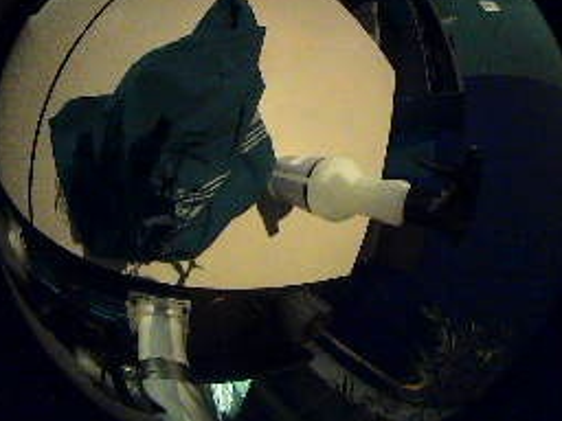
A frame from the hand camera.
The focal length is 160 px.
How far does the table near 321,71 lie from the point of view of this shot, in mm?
approx. 273 mm
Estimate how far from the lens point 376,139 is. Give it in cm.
approx. 43.1 cm
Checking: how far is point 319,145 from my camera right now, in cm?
approx. 32.2 cm
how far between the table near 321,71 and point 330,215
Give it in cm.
approx. 32.5 cm
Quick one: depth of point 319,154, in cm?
approx. 32.8 cm
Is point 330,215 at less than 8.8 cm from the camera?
no
